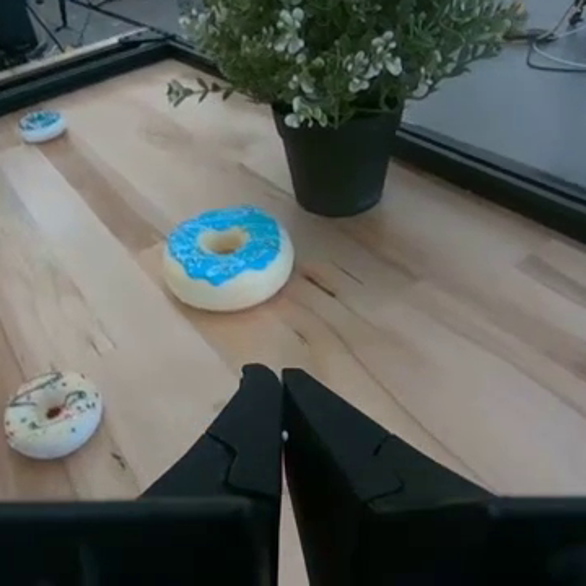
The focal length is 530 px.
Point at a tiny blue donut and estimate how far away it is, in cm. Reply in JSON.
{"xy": [228, 246], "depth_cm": 33.6}
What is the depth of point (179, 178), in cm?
45.2
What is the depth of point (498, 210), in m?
0.36
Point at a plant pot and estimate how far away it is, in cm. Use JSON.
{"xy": [336, 155], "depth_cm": 33.9}
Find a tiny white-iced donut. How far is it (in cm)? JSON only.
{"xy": [54, 412], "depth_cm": 26.6}
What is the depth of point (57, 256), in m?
0.39
